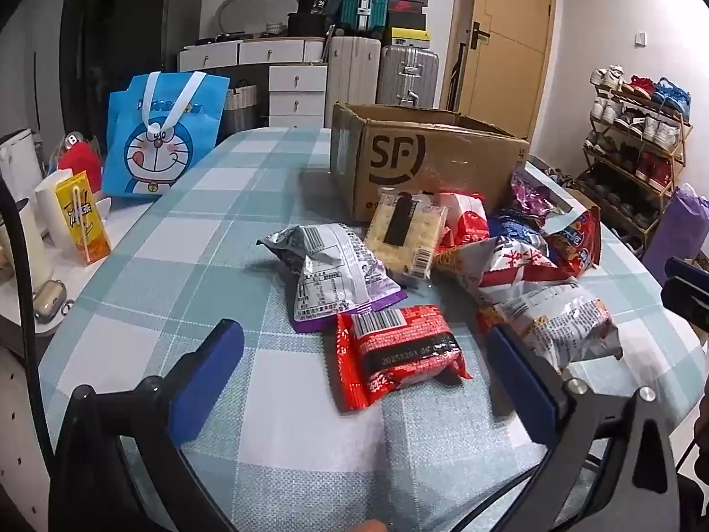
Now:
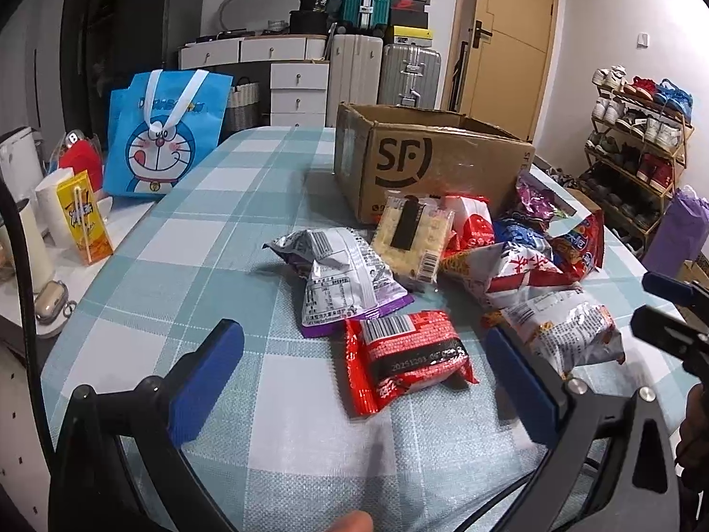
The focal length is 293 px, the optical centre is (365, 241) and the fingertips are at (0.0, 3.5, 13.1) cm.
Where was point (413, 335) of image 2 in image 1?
[404, 329]
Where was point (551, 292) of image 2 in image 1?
[546, 286]
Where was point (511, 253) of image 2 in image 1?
[504, 248]
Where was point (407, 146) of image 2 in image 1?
[400, 143]
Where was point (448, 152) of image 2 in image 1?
[442, 149]
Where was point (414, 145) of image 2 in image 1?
[407, 142]
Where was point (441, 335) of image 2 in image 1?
[432, 329]
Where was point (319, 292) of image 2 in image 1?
[311, 287]
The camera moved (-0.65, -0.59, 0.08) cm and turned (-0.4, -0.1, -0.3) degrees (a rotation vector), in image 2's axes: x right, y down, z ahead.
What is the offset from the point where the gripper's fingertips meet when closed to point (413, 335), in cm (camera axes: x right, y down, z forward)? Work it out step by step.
Match in image 1: (404, 329)
Lens distortion: small
Corrected for the turn = (404, 329) rotated by (0.4, 0.1, 0.3) degrees = (404, 327)
Disparity in x = 404 - 413 = -9 px, too small to triangulate
Estimated depth ≈ 19.9 cm
Right of the camera ≈ 3.4 cm
Down from the camera ≈ 6.7 cm
From the fingertips = (right, down, depth) - fingertips = (3.4, 6.7, 19.9) - (0.0, 3.5, 13.1) = (3.4, 3.2, 6.8) cm
Would the fingertips close on that exact spot? no
